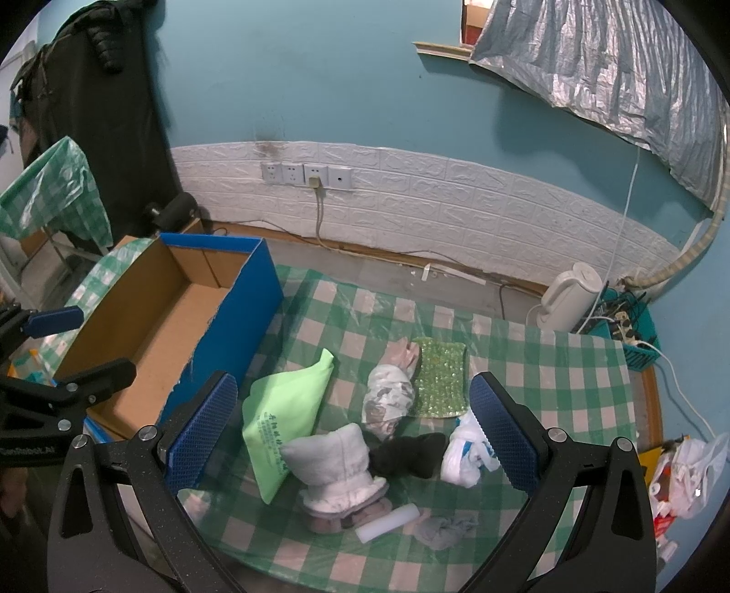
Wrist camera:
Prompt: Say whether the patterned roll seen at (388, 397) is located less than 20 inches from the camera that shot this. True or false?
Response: true

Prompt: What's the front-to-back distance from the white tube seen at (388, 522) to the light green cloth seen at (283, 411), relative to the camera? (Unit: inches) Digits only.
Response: 2.8

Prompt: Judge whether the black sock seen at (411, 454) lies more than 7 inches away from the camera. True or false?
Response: true

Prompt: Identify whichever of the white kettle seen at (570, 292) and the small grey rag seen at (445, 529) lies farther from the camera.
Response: white kettle

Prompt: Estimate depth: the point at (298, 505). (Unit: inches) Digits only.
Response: 9.3

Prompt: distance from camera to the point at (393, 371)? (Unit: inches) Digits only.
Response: 12.2

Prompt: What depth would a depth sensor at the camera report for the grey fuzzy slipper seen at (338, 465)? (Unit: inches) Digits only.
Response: 8.4

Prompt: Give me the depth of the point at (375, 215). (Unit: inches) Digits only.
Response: 35.9

